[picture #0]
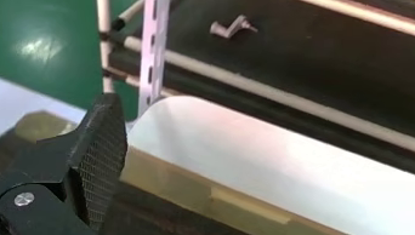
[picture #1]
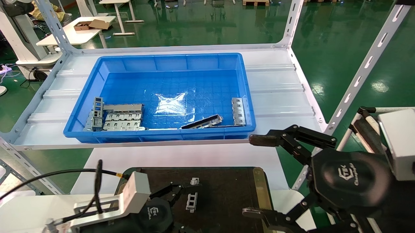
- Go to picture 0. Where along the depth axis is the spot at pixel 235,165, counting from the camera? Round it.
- 59 cm
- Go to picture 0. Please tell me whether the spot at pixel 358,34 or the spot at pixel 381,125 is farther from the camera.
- the spot at pixel 358,34
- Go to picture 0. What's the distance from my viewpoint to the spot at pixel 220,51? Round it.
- 133 cm
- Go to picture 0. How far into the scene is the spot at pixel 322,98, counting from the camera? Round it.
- 123 cm
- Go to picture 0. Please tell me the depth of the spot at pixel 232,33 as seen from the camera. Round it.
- 137 cm
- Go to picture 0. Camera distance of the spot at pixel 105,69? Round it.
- 131 cm
